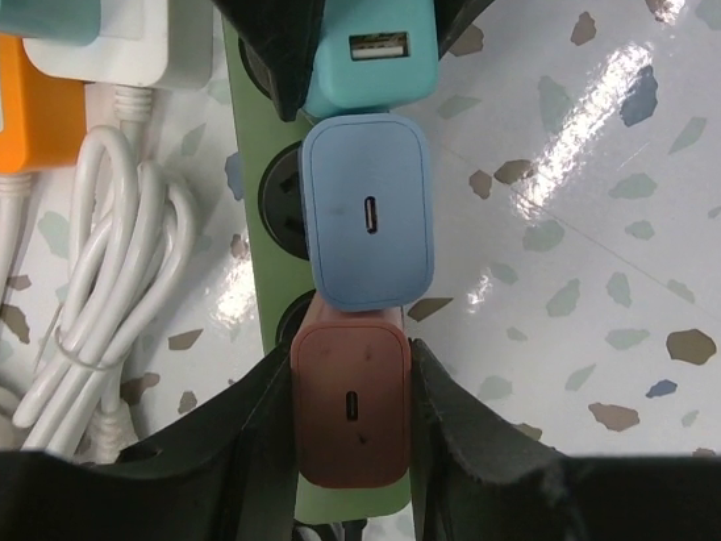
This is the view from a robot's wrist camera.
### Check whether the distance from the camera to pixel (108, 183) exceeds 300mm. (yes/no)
No.

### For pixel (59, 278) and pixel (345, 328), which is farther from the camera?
pixel (59, 278)

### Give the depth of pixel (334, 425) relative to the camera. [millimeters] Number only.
119

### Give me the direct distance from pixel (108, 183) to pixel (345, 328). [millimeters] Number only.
142

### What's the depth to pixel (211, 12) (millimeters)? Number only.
180

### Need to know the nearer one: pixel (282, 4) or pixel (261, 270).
pixel (282, 4)

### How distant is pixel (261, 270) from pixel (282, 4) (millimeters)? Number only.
88

